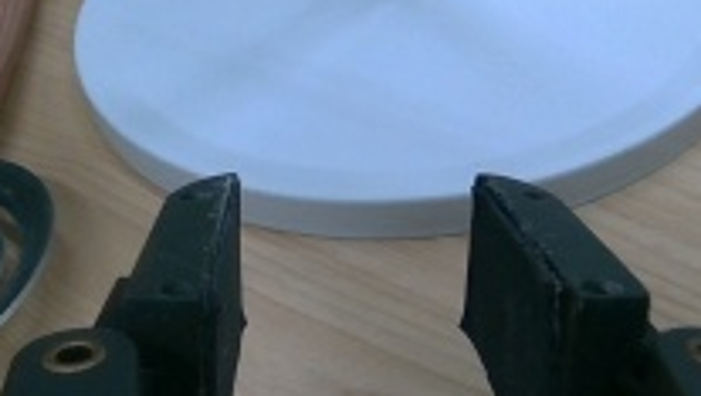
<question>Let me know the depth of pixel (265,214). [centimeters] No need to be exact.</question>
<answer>About 17 centimeters from the camera.</answer>
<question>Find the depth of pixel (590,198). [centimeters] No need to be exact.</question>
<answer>The camera is 17 centimeters from pixel (590,198).</answer>
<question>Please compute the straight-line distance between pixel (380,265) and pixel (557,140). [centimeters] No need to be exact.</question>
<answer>They're about 5 centimeters apart.</answer>
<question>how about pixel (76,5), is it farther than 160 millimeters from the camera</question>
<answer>Yep.</answer>
